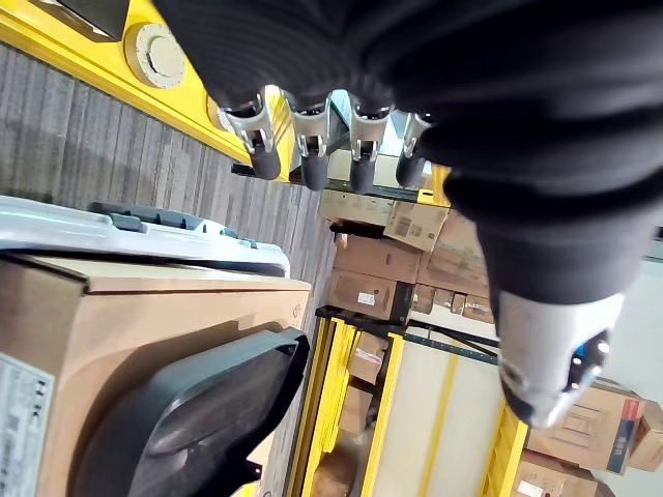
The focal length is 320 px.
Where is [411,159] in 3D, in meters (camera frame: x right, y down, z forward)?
(0.042, -0.063, 0.184)

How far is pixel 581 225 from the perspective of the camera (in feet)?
0.283

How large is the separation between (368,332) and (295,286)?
143.7 cm

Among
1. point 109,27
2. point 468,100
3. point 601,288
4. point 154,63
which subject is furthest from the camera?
point 154,63

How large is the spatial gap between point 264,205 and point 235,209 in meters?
0.165

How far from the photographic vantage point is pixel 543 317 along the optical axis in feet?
0.317

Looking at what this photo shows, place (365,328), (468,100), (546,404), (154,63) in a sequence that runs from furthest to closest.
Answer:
(365,328)
(154,63)
(546,404)
(468,100)

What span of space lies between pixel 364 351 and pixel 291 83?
5.878 ft

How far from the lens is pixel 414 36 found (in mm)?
65

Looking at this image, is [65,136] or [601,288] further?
[65,136]

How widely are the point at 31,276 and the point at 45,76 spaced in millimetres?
521

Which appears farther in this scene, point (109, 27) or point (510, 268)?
point (109, 27)

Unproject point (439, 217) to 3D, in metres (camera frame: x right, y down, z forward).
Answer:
(0.433, -0.218, 1.375)

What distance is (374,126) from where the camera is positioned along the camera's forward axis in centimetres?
16.7

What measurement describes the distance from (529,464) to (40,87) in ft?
7.186

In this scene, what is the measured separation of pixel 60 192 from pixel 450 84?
2.238ft

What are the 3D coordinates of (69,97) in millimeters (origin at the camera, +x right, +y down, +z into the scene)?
(-441, -281, 518)

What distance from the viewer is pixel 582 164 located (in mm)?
79

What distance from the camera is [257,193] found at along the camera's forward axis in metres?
1.080

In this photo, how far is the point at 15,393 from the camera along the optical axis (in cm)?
16.2

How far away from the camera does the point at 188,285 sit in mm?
229

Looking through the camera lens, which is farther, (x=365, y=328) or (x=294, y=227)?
(x=365, y=328)

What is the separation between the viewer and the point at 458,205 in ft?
0.355
